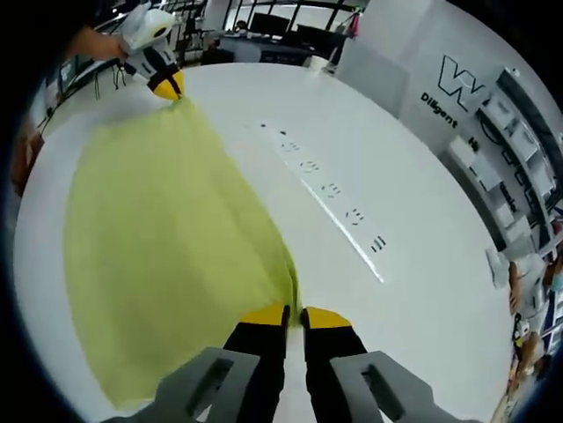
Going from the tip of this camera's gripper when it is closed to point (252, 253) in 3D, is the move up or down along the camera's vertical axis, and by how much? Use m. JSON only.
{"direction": "up", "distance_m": 0.028}

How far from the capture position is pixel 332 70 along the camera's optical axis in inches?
65.95

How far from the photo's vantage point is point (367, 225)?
8.15 inches

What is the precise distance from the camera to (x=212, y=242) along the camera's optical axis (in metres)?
0.142

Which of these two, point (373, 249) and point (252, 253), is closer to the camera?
point (252, 253)

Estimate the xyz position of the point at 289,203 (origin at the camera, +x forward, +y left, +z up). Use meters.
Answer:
(0.191, 0.003, 0.018)

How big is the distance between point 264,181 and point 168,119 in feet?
0.642

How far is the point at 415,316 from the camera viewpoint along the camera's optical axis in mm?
160

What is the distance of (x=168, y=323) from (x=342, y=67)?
3.437ft

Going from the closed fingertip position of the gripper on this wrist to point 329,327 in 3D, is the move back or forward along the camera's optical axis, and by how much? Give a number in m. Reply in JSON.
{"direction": "back", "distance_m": 0.047}

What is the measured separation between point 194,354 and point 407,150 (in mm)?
564

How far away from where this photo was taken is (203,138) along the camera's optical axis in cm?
20.4

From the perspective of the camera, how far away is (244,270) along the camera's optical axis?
0.458 ft

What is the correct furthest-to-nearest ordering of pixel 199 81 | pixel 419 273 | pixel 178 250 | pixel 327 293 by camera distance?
1. pixel 199 81
2. pixel 419 273
3. pixel 327 293
4. pixel 178 250

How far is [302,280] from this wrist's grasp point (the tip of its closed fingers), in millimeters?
24

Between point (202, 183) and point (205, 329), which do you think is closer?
point (205, 329)

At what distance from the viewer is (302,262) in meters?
0.160

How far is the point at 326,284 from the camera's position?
15.6 centimetres

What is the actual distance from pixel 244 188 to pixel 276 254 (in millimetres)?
75

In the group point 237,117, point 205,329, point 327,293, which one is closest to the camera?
point 205,329

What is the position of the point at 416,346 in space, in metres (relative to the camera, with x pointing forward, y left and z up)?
(0.139, -0.141, -0.143)

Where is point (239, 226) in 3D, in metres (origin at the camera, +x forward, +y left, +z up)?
(0.157, 0.046, -0.006)

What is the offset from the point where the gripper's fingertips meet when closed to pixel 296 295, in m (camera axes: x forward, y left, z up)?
(0.001, 0.008, 0.000)

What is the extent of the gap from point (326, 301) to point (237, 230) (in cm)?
9.8

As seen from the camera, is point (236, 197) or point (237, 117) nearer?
point (236, 197)

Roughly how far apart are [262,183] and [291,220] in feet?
0.171

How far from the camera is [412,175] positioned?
325 millimetres
